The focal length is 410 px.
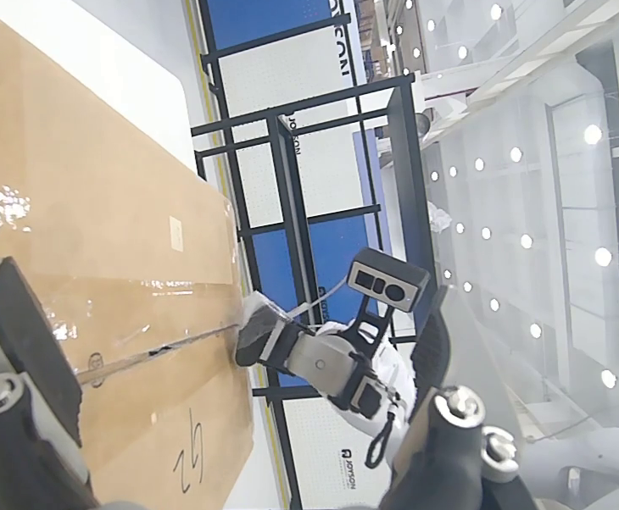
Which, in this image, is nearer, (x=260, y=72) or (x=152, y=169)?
(x=152, y=169)

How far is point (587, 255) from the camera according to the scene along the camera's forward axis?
4.36m

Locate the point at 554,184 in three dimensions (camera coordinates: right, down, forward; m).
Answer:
(2.481, -0.716, 4.532)

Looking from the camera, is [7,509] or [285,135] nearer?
[7,509]

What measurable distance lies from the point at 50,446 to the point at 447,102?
5.29 m

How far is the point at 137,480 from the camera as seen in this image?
158mm

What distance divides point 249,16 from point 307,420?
3181 mm

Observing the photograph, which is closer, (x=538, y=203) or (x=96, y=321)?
(x=96, y=321)

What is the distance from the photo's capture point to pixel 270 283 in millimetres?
3211

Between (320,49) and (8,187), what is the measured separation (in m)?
3.35

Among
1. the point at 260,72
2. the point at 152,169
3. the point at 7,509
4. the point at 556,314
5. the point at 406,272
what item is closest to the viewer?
the point at 7,509

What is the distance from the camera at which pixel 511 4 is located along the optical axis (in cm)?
426.3

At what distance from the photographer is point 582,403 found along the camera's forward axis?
14.426ft

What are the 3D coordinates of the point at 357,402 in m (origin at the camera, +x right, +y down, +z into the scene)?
(0.042, 0.130, 0.362)

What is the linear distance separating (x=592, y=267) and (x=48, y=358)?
16.699 feet

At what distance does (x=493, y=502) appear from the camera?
0.264ft

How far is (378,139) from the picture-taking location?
132.15 inches

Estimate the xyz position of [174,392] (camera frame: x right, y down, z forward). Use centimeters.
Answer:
(-7.2, 7.4, 20.8)

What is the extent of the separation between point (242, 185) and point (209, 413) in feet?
10.01

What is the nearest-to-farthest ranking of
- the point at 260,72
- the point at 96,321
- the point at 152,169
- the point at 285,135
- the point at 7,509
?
the point at 7,509
the point at 96,321
the point at 152,169
the point at 285,135
the point at 260,72

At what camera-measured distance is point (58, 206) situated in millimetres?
129

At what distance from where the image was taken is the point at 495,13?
175.57 inches

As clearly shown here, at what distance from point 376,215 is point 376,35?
3300 millimetres
